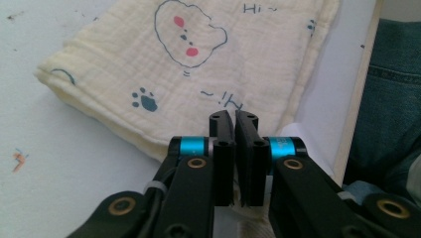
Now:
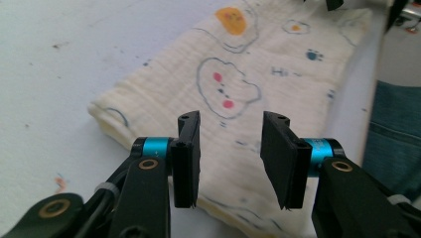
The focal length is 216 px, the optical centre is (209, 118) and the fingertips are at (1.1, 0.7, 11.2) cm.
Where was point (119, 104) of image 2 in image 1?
[64, 62]
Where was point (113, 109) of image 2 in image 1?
[58, 69]
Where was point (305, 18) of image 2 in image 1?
out of view
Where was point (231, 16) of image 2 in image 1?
out of view
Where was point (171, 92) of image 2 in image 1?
[124, 40]
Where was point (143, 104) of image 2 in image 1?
[92, 58]
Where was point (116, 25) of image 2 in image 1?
out of view
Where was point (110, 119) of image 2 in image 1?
[57, 81]
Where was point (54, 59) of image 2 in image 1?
[8, 31]
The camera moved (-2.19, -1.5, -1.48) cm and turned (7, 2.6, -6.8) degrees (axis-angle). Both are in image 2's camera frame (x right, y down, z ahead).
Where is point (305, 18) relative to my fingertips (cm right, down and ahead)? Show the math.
In image 1: out of view, so can't triangulate
Estimated depth ≈ 26.3 cm
Right of the camera ≈ 11.8 cm
Down from the camera ≈ -12.4 cm
Offset = (right, down, depth) − fingertips = (11.8, -12.4, 26.3) − (1.1, 0.7, 11.2) = (10.7, -13.1, 15.1) cm
Between the fingers? no
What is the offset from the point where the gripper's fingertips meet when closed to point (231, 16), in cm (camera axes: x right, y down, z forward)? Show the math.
In image 1: out of view, so can't triangulate
Estimated depth ≈ 22.0 cm
Right of the camera = (x − centre x) × depth / focal length = (231 − 209) × 22.0 / 216 = 2.2 cm
Down from the camera = (y − centre y) × depth / focal length = (16 − 118) × 22.0 / 216 = -10.4 cm
Offset = (right, down, depth) − fingertips = (2.2, -10.4, 22.0) − (1.1, 0.7, 11.2) = (1.1, -11.1, 10.8) cm
Between the fingers? no
